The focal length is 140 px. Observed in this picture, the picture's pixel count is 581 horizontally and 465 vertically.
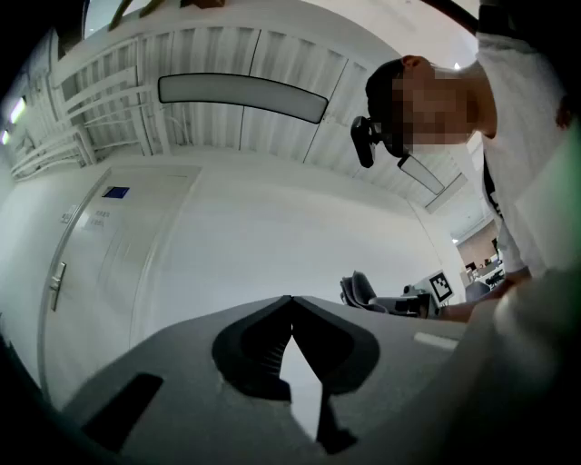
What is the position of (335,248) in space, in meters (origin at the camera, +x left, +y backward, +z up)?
(-0.315, -0.933, -0.127)

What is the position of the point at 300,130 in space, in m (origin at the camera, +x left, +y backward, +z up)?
(-0.093, -1.190, 1.001)

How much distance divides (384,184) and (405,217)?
23.15 inches

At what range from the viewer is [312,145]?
133.3 cm

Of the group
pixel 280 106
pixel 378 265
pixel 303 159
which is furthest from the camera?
pixel 303 159

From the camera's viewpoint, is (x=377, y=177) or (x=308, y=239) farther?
(x=377, y=177)

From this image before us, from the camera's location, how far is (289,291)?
2.238 feet

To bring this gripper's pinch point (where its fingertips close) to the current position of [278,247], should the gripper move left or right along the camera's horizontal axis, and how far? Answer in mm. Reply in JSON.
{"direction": "left", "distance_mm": 82}

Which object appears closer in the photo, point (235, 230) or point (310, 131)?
point (235, 230)

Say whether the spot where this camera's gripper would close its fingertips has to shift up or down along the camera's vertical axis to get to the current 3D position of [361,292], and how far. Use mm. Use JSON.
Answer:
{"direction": "down", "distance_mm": 65}

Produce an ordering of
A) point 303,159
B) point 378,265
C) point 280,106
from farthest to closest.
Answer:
point 303,159
point 378,265
point 280,106

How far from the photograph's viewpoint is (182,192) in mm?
798

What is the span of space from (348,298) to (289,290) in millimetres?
511

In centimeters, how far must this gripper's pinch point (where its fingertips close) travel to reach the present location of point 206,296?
64.8

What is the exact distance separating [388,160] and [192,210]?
2.184 m

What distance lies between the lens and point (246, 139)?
1214mm

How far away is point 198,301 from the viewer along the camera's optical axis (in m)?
0.524

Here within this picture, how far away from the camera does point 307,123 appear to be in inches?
44.71

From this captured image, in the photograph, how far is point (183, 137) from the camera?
1.036 m

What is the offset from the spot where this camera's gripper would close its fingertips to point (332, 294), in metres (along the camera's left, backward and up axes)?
(-0.239, -0.633, -0.325)

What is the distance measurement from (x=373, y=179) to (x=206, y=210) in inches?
81.32

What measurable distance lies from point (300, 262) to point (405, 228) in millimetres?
1591

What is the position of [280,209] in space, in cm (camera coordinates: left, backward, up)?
(7.6, -97.4, 15.2)

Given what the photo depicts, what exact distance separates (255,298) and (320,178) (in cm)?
128.4

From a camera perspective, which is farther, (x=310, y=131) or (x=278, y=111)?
(x=310, y=131)

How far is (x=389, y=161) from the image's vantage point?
58.17 inches

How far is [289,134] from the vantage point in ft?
4.018
